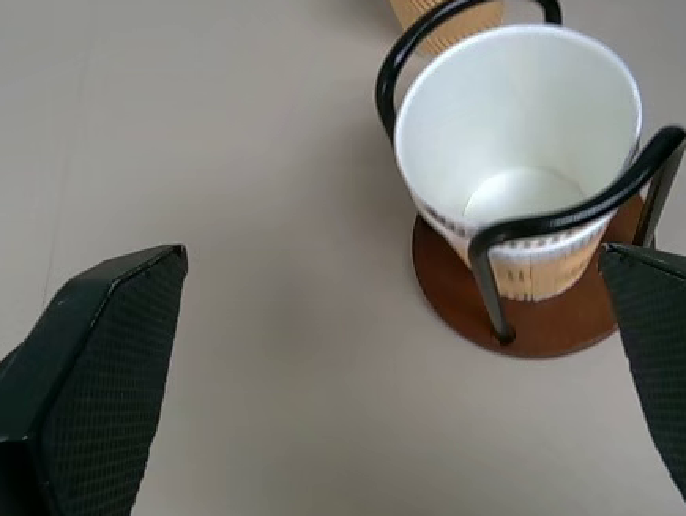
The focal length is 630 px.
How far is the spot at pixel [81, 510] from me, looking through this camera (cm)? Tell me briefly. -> 6.6cm from the camera.
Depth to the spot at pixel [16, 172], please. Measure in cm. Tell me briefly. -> I'd estimate 40.9cm.
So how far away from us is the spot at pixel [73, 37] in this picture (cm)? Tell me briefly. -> It's roughly 43.8cm from the lens.
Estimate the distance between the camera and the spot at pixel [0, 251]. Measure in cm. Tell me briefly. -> Maybe 39.0cm.
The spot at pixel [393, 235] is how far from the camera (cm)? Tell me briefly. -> Its depth is about 31.2cm.
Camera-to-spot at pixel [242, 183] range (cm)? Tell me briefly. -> It's about 35.1cm away.
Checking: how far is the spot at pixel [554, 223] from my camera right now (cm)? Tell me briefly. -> Close to 17.1cm.
